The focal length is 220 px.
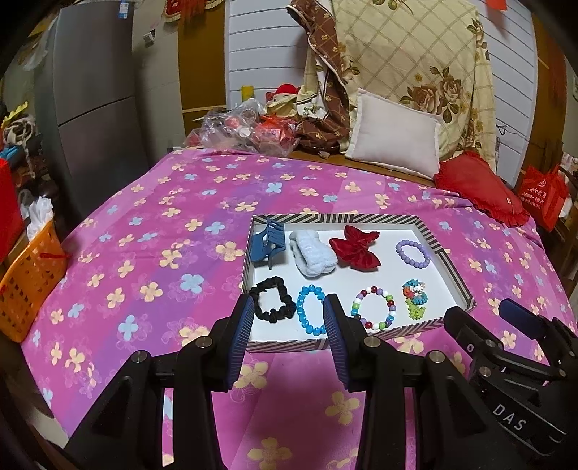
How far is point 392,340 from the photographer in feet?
0.802

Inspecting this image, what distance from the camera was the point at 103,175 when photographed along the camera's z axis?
2.848 ft

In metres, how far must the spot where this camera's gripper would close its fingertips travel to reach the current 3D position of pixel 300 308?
0.154

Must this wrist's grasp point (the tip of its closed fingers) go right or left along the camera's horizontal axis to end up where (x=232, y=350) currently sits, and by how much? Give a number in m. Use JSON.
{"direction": "left", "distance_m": 0.021}

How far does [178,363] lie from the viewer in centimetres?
6.3

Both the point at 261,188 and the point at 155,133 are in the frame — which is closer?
the point at 261,188

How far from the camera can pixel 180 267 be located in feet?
1.090

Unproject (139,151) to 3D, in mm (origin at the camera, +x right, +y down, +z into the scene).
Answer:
(-938, -569, 1072)

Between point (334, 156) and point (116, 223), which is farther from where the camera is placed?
point (334, 156)

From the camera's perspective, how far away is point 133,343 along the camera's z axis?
0.732ft

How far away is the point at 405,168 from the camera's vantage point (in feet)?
2.463

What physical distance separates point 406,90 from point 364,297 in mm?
961

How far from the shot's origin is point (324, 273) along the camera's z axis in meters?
0.328

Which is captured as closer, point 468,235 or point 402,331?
point 402,331

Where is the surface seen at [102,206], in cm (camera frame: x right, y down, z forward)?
(-55.5, -10.8, 47.8)

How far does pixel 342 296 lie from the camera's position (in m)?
0.298

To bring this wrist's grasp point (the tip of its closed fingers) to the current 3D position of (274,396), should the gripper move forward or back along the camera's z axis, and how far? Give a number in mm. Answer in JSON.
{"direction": "forward", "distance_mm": 65}

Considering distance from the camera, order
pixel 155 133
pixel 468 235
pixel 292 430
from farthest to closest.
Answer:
1. pixel 155 133
2. pixel 468 235
3. pixel 292 430

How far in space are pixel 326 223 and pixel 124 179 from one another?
1287 mm

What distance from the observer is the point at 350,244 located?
34.3cm

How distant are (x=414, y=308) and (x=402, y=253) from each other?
0.370 ft

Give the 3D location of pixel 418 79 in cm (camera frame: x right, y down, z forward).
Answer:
(56.2, -71.1, 64.6)

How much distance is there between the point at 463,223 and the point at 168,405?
696mm

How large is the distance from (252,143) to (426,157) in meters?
0.702

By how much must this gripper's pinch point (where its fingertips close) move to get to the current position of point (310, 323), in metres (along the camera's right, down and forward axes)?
(0.027, 0.067, 0.135)

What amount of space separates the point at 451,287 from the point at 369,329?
6.94 inches

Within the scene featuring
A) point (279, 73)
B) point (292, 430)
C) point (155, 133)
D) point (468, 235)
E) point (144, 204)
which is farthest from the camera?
point (155, 133)
